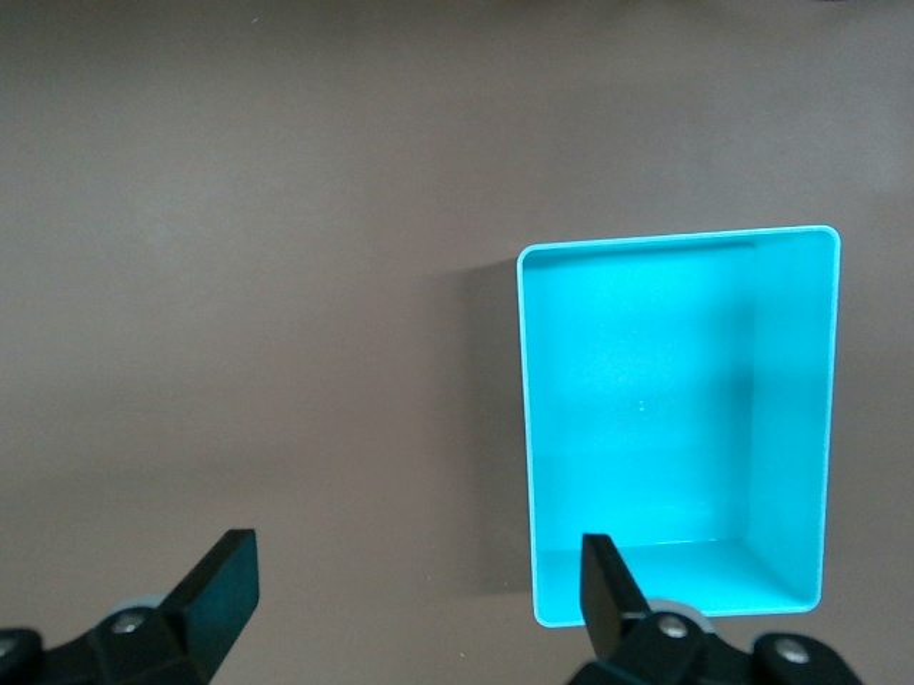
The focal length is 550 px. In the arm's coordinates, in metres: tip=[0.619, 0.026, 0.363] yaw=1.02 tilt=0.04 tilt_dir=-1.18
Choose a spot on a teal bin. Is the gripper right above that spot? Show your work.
Teal bin: at (677, 353)
Spot straight below the gripper: (454, 350)
Offset right in the image ~ 0.211 m
Offset up in the image ~ -0.004 m
Image right, in the arm's axes = (cos(yaw), sin(yaw)) = (cos(1.02), sin(1.02)) = (0.523, 0.852)
Image up, in the arm's axes = (-sin(yaw), cos(yaw)) = (-0.852, 0.523)
Move = offset right * image right + offset up * image up = 0.211 * (0.523, 0.852) + (-0.004) * (-0.852, 0.523) = (0.114, 0.178) m
Target = tip + move = (0.619, 0.026) + (0.114, 0.178) = (0.733, 0.204) m
Length of the move = sqrt(0.114**2 + 0.178**2) = 0.211 m
Lined up (within 0.02 m)? 0.211 >= 0.02, so no
